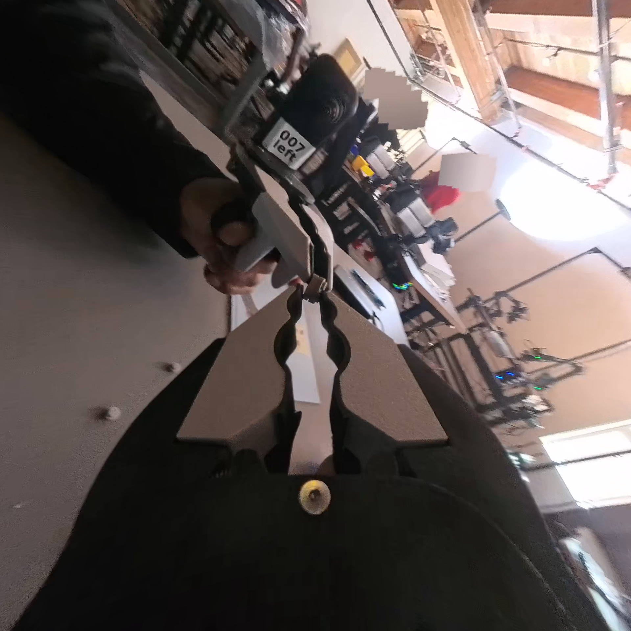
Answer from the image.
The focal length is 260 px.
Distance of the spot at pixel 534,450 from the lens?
289.9 centimetres or so.

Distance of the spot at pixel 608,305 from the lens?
288.1 centimetres or so.

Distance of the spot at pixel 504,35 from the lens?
429.5 centimetres or so.

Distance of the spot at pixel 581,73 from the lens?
352.0 centimetres or so.

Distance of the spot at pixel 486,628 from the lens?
3.7 centimetres or so.

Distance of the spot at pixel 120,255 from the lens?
23.9 centimetres or so.

